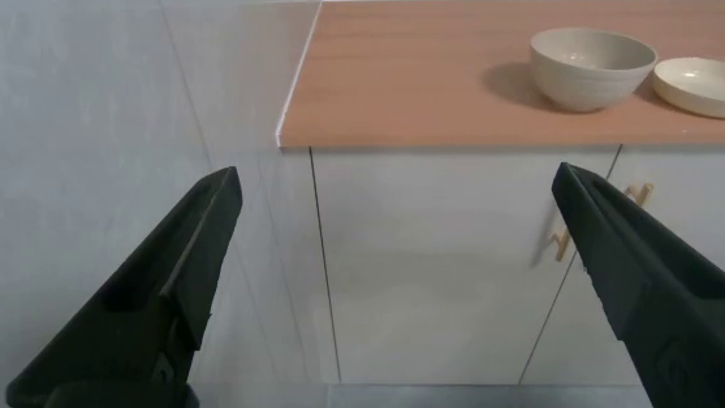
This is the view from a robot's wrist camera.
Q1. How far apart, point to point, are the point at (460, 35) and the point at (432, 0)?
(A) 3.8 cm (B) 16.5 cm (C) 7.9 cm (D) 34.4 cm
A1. B

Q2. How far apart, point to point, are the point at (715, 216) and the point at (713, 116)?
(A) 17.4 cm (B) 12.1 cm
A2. B

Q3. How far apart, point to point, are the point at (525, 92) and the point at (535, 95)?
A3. 1.4 cm

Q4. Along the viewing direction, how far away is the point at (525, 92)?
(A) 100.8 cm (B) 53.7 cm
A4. B

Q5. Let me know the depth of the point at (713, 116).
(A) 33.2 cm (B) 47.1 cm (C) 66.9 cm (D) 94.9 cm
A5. B

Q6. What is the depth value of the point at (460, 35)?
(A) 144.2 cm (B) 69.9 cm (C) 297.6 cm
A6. B

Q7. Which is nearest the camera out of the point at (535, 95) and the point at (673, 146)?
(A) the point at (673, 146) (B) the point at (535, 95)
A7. A

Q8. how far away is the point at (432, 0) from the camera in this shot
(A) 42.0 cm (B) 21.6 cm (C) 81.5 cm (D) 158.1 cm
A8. C

